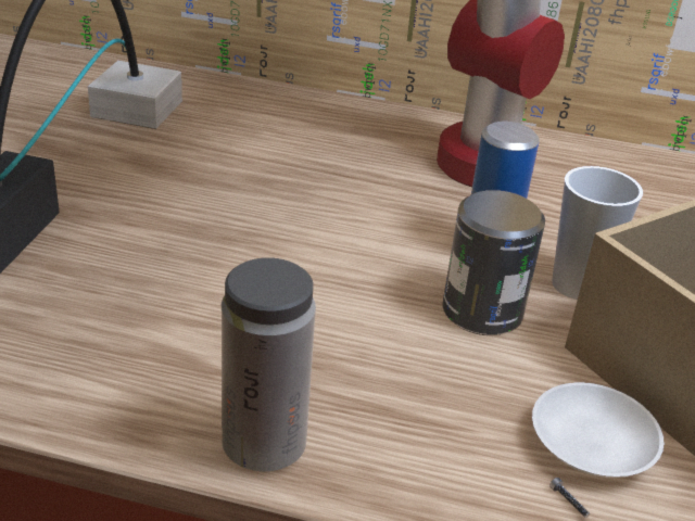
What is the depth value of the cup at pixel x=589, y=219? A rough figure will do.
Around 33in
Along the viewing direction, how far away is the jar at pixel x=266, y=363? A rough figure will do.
Around 24in
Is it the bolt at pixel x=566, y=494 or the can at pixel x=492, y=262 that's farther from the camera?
The can
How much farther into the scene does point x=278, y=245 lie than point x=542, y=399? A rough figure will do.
Around 7in
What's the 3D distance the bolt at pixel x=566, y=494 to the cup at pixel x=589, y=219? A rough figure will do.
Around 10in
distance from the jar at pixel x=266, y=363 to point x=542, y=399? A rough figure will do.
Around 10in
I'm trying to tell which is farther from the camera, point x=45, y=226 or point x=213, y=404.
Point x=45, y=226
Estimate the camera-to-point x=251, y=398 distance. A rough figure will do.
Around 25in
